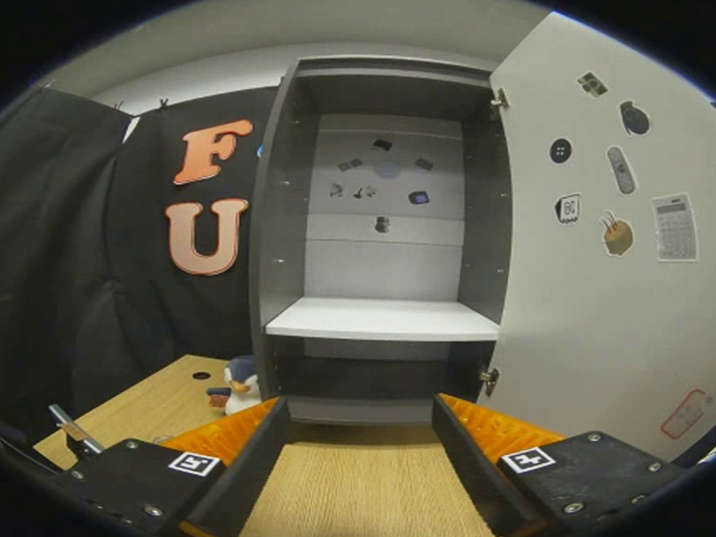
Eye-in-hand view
Which is at a greater distance from the camera, pixel (341, 420) or pixel (192, 260)?
Pixel (192, 260)

Camera-to-pixel (346, 194) range, in cm?
56.6 cm

Do you think pixel (287, 263) or pixel (519, 385) is closer to the camera?
Pixel (519, 385)

Work out which of pixel (460, 289) and pixel (590, 172) is closer to the camera.
Pixel (590, 172)

